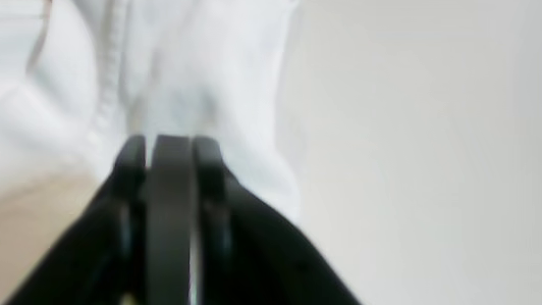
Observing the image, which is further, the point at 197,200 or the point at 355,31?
the point at 355,31

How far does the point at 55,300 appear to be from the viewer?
70 millimetres

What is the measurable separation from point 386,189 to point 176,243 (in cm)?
11.4

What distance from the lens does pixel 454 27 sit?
226 mm

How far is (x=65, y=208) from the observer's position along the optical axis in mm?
148

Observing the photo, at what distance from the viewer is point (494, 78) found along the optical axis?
8.71 inches

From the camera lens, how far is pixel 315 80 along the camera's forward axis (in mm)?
198

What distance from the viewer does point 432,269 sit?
182 mm

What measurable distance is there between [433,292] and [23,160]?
13.0 cm

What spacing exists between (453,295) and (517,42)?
0.104m

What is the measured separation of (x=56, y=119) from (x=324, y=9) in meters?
0.105

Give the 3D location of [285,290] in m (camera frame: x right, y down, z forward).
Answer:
(0.002, 0.019, 0.076)

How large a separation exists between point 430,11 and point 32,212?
0.160 metres

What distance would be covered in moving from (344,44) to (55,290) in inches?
6.15

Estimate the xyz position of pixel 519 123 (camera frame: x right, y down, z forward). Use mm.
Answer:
(86, -9, 216)

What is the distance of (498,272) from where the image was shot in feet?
0.619

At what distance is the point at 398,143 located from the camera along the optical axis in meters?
0.197

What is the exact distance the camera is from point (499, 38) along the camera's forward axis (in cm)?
23.0

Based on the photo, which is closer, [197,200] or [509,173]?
[197,200]

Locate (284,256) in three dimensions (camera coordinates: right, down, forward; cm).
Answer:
(0.2, 1.6, 8.3)
